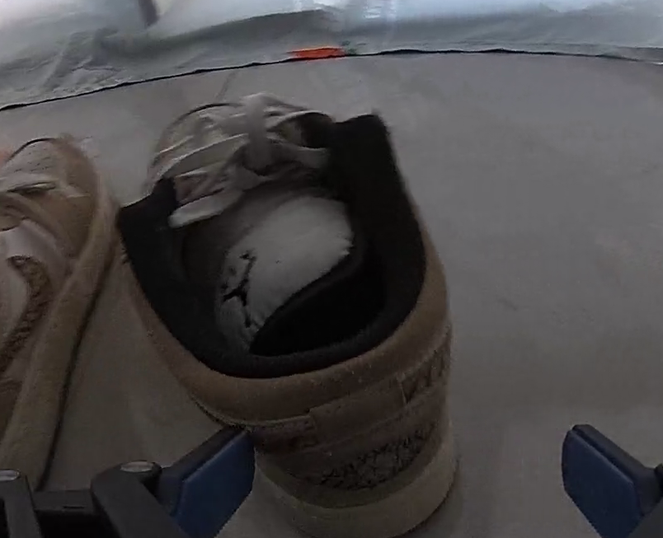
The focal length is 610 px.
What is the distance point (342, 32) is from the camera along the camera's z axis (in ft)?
1.493

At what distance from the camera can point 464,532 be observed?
7.91 inches

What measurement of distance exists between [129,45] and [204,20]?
7.7 cm

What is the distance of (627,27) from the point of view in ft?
1.261

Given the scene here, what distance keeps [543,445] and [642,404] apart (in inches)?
1.76

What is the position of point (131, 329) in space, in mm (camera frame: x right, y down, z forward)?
(-100, 29, 294)

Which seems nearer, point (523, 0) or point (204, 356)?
point (204, 356)

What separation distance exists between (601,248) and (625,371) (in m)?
0.070

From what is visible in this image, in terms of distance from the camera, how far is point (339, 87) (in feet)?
1.347

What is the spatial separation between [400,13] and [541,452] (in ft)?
1.123

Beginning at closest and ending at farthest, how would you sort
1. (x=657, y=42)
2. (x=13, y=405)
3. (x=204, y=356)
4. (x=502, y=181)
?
1. (x=204, y=356)
2. (x=13, y=405)
3. (x=502, y=181)
4. (x=657, y=42)

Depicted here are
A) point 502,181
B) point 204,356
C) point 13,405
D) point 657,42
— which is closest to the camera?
point 204,356

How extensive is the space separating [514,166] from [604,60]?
0.143 meters

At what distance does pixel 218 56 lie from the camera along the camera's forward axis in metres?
0.474

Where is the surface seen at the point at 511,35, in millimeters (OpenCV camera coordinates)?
(127, -173, 415)

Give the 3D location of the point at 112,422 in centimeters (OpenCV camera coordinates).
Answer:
(-10.0, 6.7, 26.1)

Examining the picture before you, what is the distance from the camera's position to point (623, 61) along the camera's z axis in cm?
38.3

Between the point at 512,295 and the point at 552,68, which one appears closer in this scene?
the point at 512,295

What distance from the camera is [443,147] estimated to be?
0.346 meters

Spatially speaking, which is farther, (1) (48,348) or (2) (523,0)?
(2) (523,0)

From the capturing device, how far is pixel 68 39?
518 mm

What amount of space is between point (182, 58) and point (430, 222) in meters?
0.291

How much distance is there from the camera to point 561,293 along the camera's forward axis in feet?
0.859
